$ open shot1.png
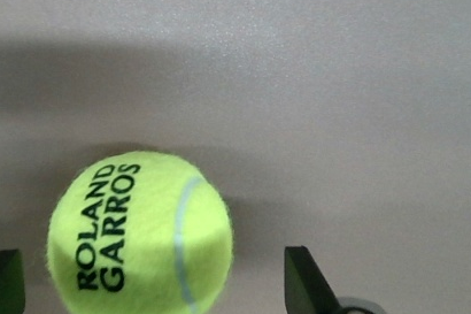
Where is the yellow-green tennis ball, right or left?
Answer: Left.
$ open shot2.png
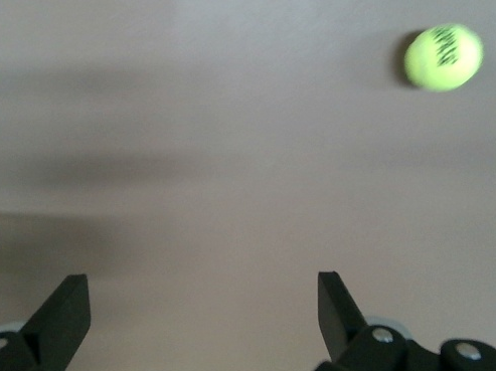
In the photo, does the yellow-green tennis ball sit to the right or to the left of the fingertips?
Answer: Right.
